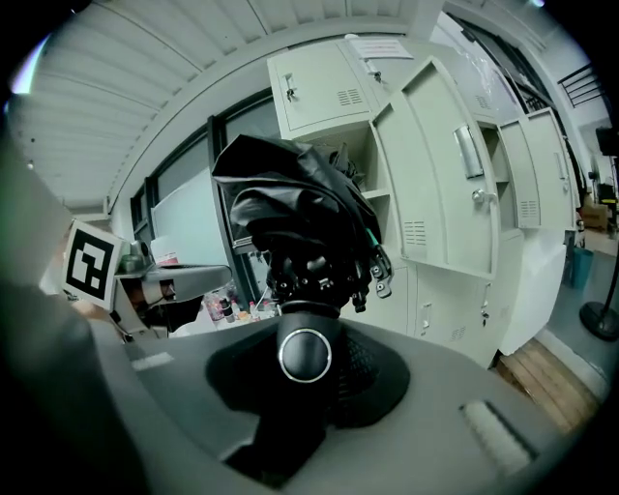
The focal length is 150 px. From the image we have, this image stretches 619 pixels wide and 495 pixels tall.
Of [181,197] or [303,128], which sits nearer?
[303,128]

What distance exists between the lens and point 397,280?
38.8cm

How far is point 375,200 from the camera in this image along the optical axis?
0.581 meters

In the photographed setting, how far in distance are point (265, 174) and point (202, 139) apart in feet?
7.049

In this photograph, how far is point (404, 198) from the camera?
1.074ft

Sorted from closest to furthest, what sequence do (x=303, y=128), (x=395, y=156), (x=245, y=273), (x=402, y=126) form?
(x=402, y=126) < (x=395, y=156) < (x=303, y=128) < (x=245, y=273)

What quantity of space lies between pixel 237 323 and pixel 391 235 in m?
1.408

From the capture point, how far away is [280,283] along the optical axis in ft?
0.319

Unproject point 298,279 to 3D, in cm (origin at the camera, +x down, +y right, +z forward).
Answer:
(2.3, -0.9, 9.6)

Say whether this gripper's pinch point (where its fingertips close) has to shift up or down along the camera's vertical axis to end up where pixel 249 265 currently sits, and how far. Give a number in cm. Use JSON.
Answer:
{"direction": "down", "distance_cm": 15.0}

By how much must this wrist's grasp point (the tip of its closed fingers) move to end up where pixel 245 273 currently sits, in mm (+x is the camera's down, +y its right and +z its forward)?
(219, -642, 1239)

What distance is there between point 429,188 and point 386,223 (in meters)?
0.275

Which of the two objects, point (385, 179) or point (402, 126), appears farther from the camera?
point (385, 179)

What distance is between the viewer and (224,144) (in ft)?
4.117

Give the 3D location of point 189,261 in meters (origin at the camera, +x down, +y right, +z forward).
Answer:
(0.209, -1.584, 1.561)

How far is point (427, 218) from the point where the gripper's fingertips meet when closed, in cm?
33.0

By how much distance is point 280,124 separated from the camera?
37.6 centimetres

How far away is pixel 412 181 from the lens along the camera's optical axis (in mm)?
284

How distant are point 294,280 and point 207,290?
0.119 m

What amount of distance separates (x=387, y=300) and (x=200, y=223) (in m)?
1.842

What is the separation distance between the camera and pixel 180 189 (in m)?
1.453

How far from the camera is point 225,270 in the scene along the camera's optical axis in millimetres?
164

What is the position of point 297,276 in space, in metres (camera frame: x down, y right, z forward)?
(0.021, -0.009, 0.096)

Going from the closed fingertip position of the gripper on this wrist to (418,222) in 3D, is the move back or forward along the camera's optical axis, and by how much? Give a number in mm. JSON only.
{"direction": "forward", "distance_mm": 196}

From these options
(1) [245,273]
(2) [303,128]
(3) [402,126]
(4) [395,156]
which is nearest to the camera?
(3) [402,126]

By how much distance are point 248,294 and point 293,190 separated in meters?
1.477

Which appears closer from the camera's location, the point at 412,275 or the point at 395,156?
the point at 395,156
